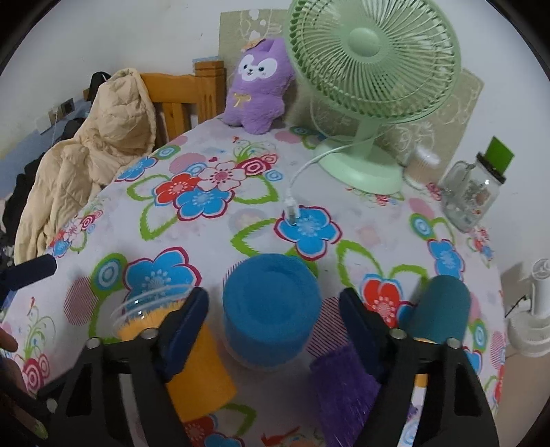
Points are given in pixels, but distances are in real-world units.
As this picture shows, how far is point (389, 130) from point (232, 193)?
0.352 metres

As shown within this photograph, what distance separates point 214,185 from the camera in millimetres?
282

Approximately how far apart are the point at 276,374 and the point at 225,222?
0.558ft

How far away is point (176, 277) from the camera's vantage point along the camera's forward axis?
0.626ft

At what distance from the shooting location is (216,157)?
0.327m

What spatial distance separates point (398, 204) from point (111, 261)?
0.408 metres

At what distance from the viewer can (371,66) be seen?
5.95 inches

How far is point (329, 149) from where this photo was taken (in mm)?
337

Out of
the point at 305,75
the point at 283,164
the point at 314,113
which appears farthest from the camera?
the point at 314,113

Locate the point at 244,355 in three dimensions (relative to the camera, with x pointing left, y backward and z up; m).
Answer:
(0.018, -0.119, -0.077)

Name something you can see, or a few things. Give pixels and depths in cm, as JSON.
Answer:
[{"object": "purple cup", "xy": [340, 388], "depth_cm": 10.7}, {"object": "dark teal cup", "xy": [439, 309], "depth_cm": 13.6}, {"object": "blue cup", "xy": [271, 309], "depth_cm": 10.2}]

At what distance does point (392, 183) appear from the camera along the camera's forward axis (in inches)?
12.16

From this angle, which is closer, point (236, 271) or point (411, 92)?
point (236, 271)

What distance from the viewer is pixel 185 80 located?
41.3 cm

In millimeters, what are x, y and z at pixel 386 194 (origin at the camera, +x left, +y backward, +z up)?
(-185, -307, 67)

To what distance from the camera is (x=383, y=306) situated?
188mm

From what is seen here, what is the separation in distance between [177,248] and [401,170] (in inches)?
17.01

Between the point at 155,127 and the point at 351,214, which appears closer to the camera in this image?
the point at 351,214
